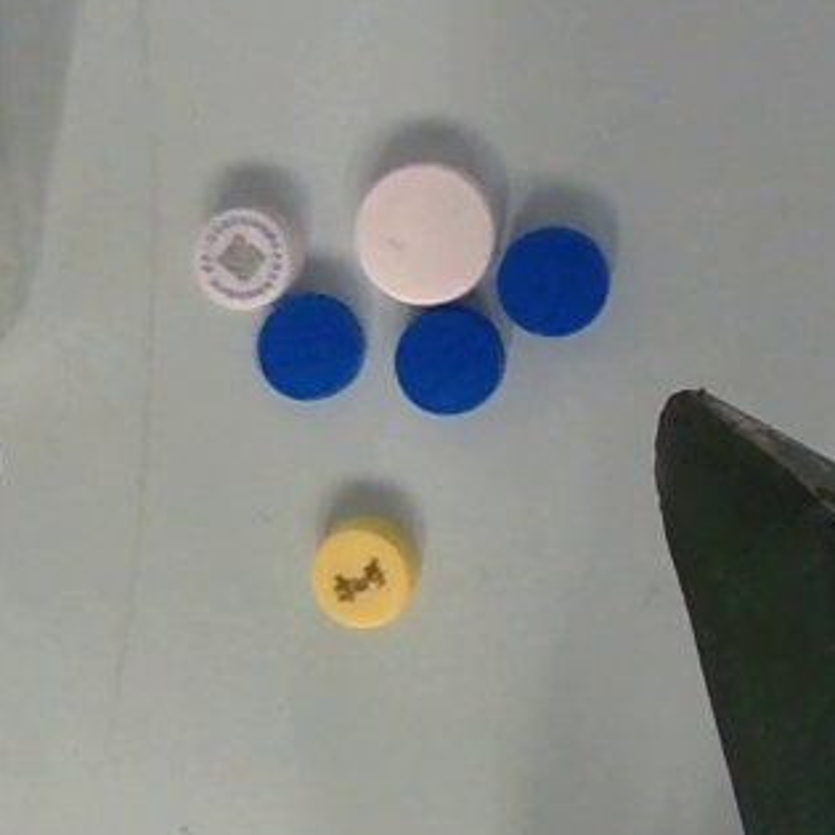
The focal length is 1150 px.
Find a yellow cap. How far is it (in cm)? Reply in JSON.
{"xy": [367, 557], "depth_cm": 32.1}
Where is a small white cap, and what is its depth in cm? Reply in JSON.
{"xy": [428, 213], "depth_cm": 31.5}
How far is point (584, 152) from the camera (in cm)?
31.3
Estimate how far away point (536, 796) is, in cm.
32.4
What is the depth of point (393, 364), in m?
0.328
